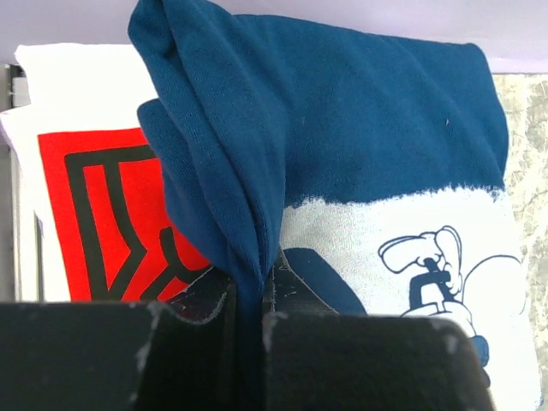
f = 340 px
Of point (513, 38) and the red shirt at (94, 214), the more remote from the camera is point (513, 38).
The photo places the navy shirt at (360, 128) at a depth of 16.0 centimetres.
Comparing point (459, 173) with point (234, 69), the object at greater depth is point (459, 173).
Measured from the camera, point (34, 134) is 16.0 centimetres away.
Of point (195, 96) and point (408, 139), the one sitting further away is point (408, 139).
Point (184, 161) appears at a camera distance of 11.6 centimetres.
